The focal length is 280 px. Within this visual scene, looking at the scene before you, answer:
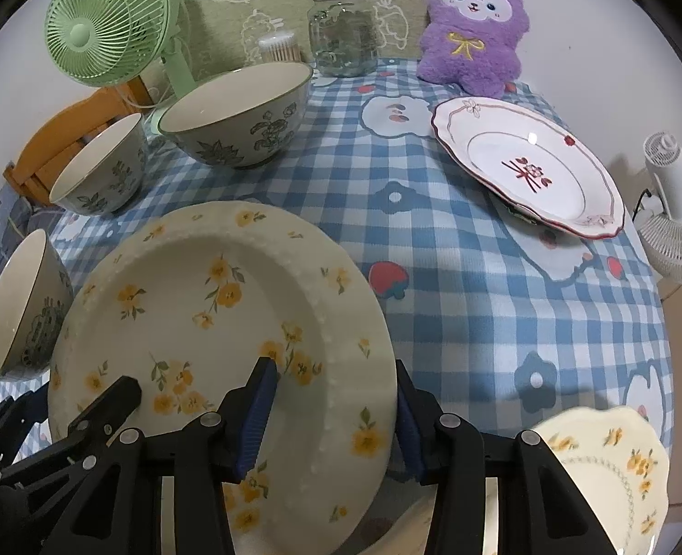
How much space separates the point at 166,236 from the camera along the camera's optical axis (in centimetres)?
14.0

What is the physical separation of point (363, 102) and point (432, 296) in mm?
235

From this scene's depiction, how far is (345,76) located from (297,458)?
41.0 cm

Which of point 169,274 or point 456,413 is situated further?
point 169,274

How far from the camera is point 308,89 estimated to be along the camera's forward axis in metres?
0.167

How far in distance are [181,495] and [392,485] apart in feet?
0.303

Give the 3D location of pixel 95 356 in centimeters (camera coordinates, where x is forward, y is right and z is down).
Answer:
(11.7, -14.8, 4.5)

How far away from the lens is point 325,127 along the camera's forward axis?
9.43 inches

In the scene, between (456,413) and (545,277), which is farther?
(545,277)

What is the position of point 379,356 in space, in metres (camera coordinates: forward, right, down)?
(0.100, 0.014, 0.029)

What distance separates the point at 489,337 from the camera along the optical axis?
129 millimetres

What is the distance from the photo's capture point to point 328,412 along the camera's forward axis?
9.2cm

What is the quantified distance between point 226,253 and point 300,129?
16.6cm

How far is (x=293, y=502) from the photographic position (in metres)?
0.075

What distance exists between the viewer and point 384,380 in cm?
9.5

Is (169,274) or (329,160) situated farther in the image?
(329,160)

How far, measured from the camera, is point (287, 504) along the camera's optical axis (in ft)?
0.248
